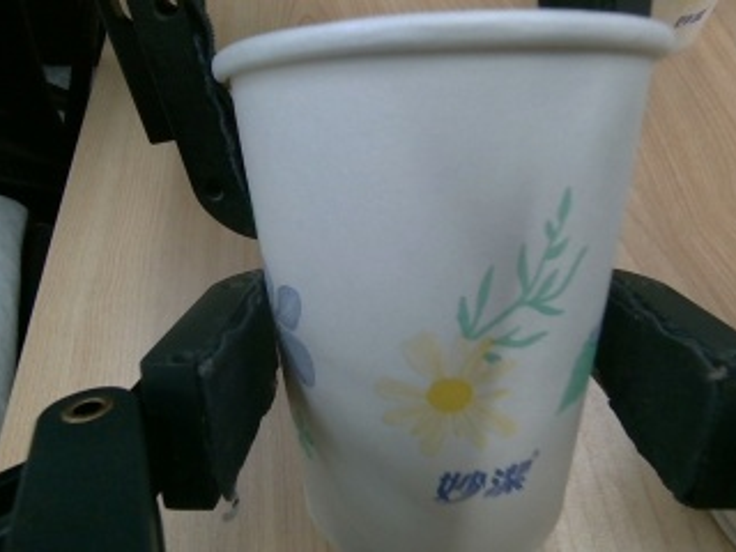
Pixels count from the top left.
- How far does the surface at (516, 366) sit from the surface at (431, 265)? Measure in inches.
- Around 0.7 inches.
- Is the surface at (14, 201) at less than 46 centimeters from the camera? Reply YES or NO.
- YES
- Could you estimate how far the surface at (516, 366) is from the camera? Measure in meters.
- Looks like 0.064 meters.
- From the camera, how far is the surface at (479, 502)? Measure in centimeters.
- It's roughly 7.2 centimeters from the lens.
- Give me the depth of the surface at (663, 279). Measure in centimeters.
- 18.0 centimeters from the camera.
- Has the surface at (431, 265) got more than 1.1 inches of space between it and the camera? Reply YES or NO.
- YES
